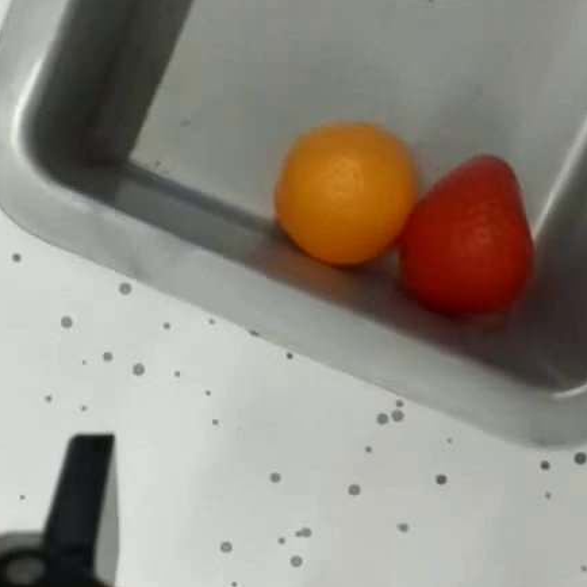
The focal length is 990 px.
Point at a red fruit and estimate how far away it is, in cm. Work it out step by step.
Position in the image: (467, 236)
Edge pixels: (454, 168), (473, 319)
Size in pixels = √((473 - 454)² + (319 - 168)²) = 152 px
Real size ≈ 4.1 cm
Depth = focal length × real size / size in pixels = 990 × 4.1 / 152 = 26.7 cm
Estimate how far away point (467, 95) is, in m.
0.28
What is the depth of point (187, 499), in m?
0.26
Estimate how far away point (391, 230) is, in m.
0.27
